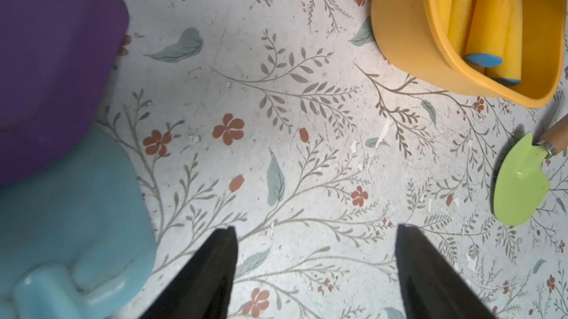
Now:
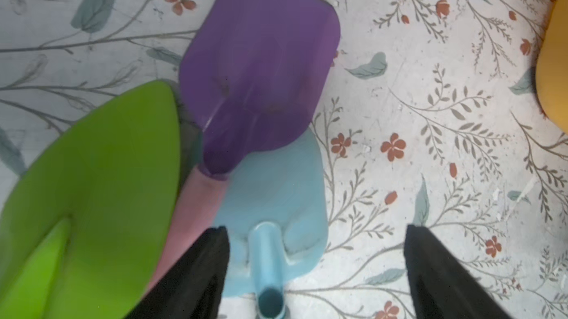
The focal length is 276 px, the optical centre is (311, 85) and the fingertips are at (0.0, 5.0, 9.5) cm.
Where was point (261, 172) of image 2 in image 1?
[23, 209]
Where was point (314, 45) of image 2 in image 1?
[80, 35]
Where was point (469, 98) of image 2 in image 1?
[309, 59]
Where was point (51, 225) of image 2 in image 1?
out of view
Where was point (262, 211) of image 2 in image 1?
[33, 256]
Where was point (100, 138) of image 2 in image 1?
out of view
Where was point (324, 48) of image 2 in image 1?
[96, 35]
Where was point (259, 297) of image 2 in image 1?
out of view
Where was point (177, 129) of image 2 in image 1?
out of view
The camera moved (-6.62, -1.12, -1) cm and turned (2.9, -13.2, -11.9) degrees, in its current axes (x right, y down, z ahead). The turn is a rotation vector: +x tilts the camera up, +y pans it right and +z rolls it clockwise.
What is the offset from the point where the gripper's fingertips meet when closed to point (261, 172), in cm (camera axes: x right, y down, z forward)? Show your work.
Match in image 1: (23, 209)
Lens distortion: small
With the camera's turn undone = (23, 209) rotated by (-2.9, 13.2, 11.9) degrees = (112, 155)
Disparity in x = 112 - 261 = -149 px
Pixels from centre = 112 - 311 = -199 px
Depth = (focal length · move right - pixels from centre · move ahead) / disparity = (276 · (-6.62) - (-199) · (-1)) / (-149) = (-1827.12 - 199) / (-149) = -2026.12 / (-149) = 13.6 cm
Right of the camera ≈ -2.5 cm
Down from the camera ≈ 4.0 cm
Offset = (right, down, depth) - fingertips = (-2.5, 4.0, 13.6) - (0.0, 5.0, 9.5) = (-2.5, -1.0, 4.1) cm
If I closed now, would that point be between the fingertips? no
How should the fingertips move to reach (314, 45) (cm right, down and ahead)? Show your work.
Match in image 1: (80, 35)
Lens distortion: small
With the camera's turn undone = (80, 35) rotated by (-2.9, 13.2, 11.9) degrees = (184, 21)
Disparity in x = 184 - 314 = -130 px
Pixels from centre = 184 - 311 = -127 px
Depth = (focal length · move right - pixels from centre · move ahead) / disparity = (276 · (-6.62) - (-127) · (-1)) / (-130) = (-1827.12 - 127) / (-130) = -1954.12 / (-130) = 15.0 cm
Right of the camera ≈ 0.2 cm
Down from the camera ≈ -2.0 cm
Offset = (right, down, depth) - fingertips = (0.2, -2.0, 15.0) - (0.0, 5.0, 9.5) = (0.2, -7.0, 5.5) cm
If I closed now, would that point be between the fingertips? no
